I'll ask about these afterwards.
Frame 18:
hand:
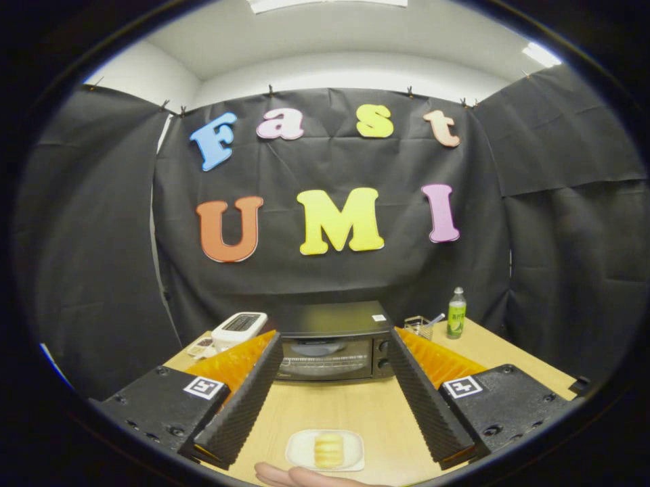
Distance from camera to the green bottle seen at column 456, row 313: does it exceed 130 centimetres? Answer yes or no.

No.

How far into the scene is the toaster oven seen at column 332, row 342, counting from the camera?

I'd estimate 43.1 centimetres.

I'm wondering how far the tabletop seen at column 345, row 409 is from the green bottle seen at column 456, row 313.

It's about 47.5 centimetres.

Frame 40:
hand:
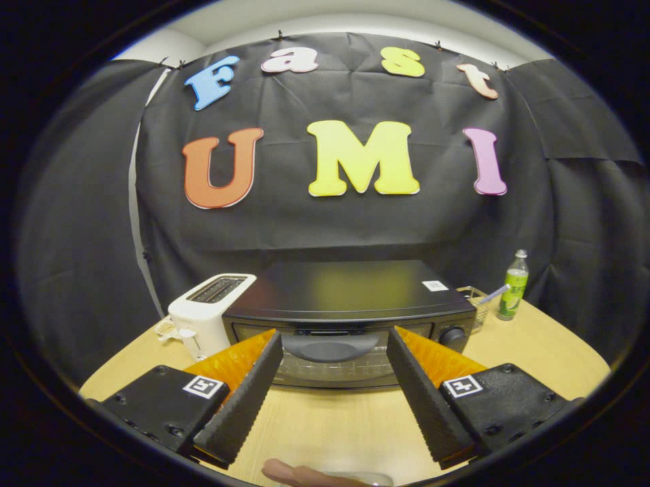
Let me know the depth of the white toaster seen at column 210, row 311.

About 30.3 centimetres from the camera.

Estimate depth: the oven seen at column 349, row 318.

The camera is 23.2 centimetres from the oven seen at column 349, row 318.

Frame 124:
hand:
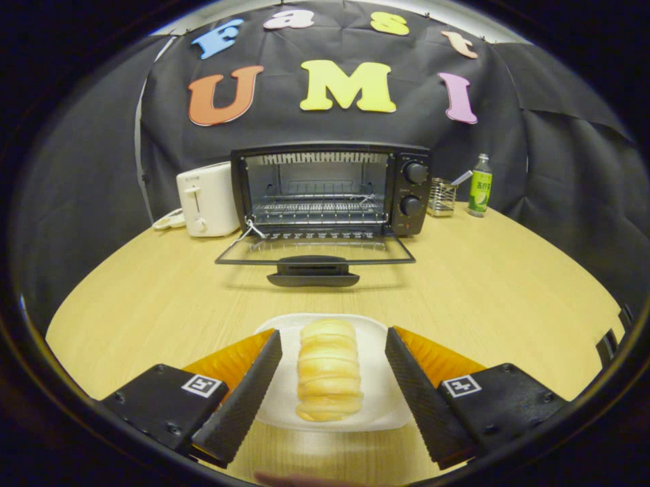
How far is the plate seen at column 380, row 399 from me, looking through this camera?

The depth is 12.8 centimetres.

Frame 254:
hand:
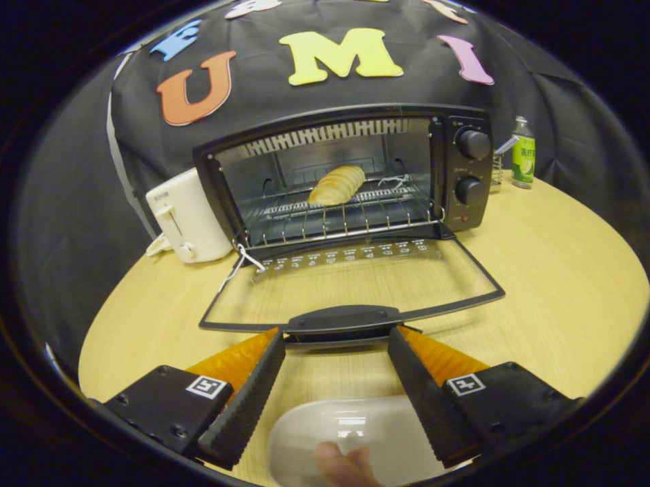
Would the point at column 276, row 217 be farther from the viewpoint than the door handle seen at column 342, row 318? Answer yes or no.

Yes.

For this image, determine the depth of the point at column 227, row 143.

Maybe 18.9 centimetres.

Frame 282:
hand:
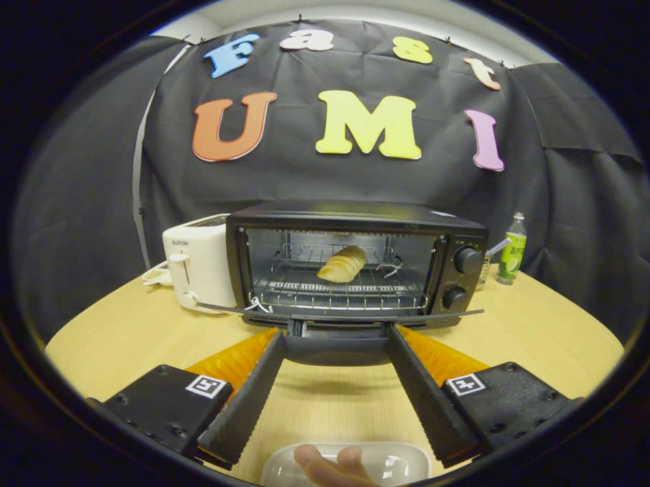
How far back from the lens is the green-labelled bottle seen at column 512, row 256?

40.2 centimetres or so.

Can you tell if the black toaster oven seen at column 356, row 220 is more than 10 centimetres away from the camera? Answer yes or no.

Yes.

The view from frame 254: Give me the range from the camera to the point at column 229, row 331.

Looks like 15.3 centimetres.

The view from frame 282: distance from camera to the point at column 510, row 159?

The camera is 60.1 centimetres from the point at column 510, row 159.

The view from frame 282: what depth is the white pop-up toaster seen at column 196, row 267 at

It's roughly 29.2 centimetres from the lens.

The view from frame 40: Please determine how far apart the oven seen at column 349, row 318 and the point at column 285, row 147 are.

Close to 62.8 centimetres.

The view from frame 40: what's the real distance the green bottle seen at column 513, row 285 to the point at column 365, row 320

I get 42.9 centimetres.

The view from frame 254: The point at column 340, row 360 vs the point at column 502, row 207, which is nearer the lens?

The point at column 340, row 360 is nearer.

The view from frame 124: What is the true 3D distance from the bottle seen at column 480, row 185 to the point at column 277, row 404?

~67.0 centimetres

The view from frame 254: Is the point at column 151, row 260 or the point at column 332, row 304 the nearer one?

I'd say the point at column 332, row 304.

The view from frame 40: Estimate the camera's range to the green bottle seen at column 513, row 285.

Roughly 37.5 centimetres from the viewpoint.

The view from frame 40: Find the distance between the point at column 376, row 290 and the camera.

It's roughly 30.1 centimetres from the lens.

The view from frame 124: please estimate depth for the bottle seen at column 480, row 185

Estimated at 48.0 centimetres.

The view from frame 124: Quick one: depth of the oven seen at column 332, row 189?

Around 54.0 centimetres.

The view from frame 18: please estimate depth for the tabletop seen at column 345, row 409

Its depth is about 35.5 centimetres.

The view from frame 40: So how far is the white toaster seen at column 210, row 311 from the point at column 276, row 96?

My estimate is 81.8 centimetres.

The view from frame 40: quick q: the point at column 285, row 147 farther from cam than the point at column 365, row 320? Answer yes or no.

Yes.

